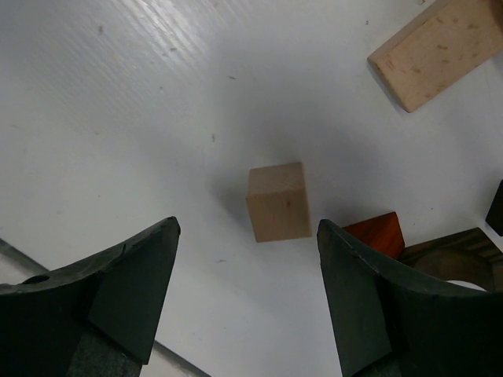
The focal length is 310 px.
Prompt: Which of the light tan cube at (x=278, y=202) or the long tan block at (x=436, y=52) does not have the other one to its left, from the camera's view?
Response: the light tan cube

Prompt: To slide the dark block at (x=459, y=255) away from the light tan cube at (x=278, y=202), which way should I push it, right or left, from the camera's view?
Response: right

Prompt: If the image were flipped top to bottom before planning, on which side, right or left, would the dark block at (x=459, y=255) appear?
Response: right

